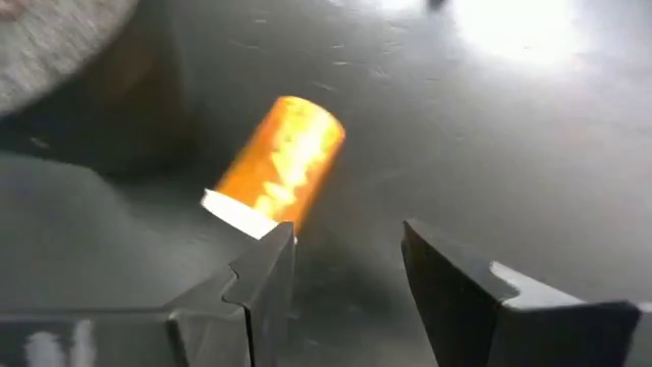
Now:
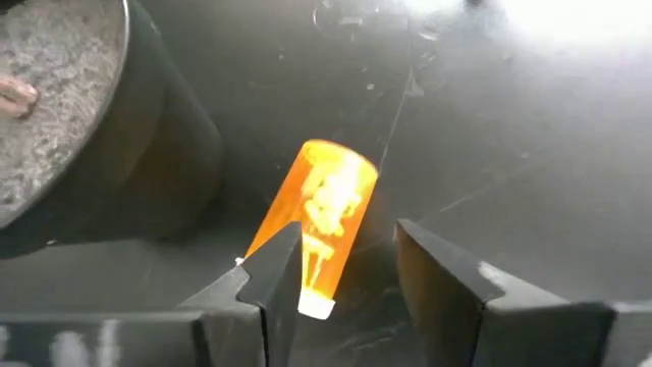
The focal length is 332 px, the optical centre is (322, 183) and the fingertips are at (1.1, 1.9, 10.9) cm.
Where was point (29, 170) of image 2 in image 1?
[15, 71]
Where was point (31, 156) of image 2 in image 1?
[18, 57]
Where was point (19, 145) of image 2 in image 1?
[1, 44]
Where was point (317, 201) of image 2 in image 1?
[284, 155]
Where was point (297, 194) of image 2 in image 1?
[266, 146]
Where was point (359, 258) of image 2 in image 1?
[313, 220]
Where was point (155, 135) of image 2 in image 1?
[149, 69]
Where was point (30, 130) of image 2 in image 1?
[14, 32]
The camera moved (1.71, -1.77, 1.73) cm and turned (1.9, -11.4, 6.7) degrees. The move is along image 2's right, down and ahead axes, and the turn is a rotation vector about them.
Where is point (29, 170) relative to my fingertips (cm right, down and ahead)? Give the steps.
Same point in image 1: (15, 71)
Lens distortion: small
Corrected for the turn = (15, 71) rotated by (-1.9, 11.4, -6.7) degrees = (113, 126)
Parallax in x = 113 - 29 = 84 px
Pixels from centre = 113 - 322 = -209 px
Depth = (focal length * move right - pixels from centre * move ahead) / parallax = (332 * 1.71 - (-209) * 1.73) / 84 = (567.72 - (-361.57)) / 84 = 929.29 / 84 = 11.1 cm
Right of the camera: about -10.0 cm
Down from the camera: about -0.4 cm
Offset = (right, down, depth) - fingertips = (-10.0, -0.4, 11.1) - (1.1, 1.9, 10.9) = (-11.1, -2.3, 0.2) cm
Would the fingertips close on that exact spot? no
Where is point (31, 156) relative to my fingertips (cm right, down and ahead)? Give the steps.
Same point in image 1: (18, 57)
Lens distortion: small
Corrected for the turn = (18, 57) rotated by (-1.9, 11.4, -6.7) degrees = (114, 113)
Parallax in x = 114 - 31 = 83 px
Pixels from centre = 114 - 322 = -208 px
Depth = (focal length * move right - pixels from centre * move ahead) / parallax = (332 * 1.71 - (-208) * 1.73) / 83 = (567.72 - (-359.84)) / 83 = 927.56 / 83 = 11.2 cm
Right of the camera: about -10.0 cm
Down from the camera: about -0.9 cm
Offset = (right, down, depth) - fingertips = (-10.0, -0.9, 11.2) - (1.1, 1.9, 10.9) = (-11.1, -2.8, 0.3) cm
Would the fingertips close on that exact spot? no
